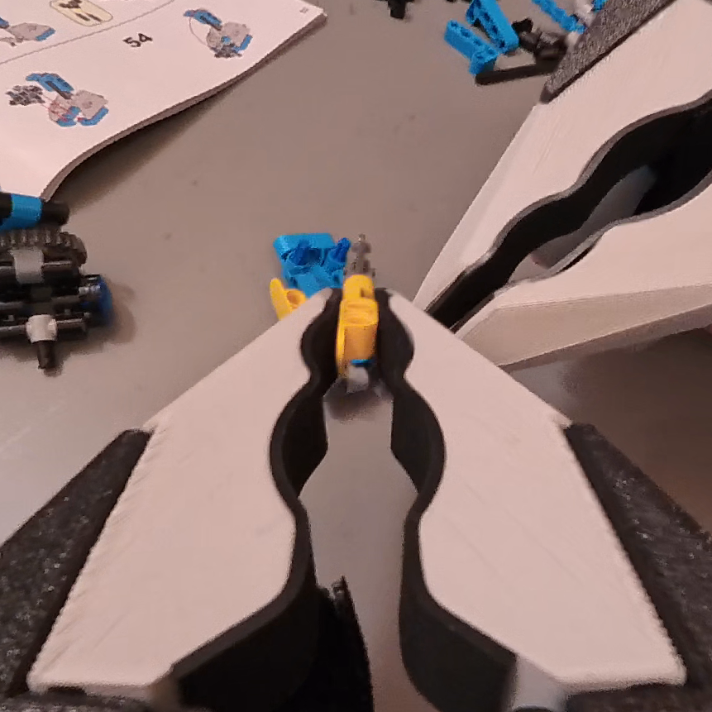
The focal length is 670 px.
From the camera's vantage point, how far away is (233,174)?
10.35 inches

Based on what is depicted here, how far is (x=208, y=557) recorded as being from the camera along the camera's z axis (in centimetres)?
7.6

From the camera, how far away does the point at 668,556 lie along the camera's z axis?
7.5 centimetres

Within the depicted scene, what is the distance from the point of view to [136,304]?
0.737 ft

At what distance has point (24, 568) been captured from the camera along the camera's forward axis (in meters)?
0.075

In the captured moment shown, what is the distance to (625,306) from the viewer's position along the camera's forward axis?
0.431 feet

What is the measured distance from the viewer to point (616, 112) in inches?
5.69

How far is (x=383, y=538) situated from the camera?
19.4cm
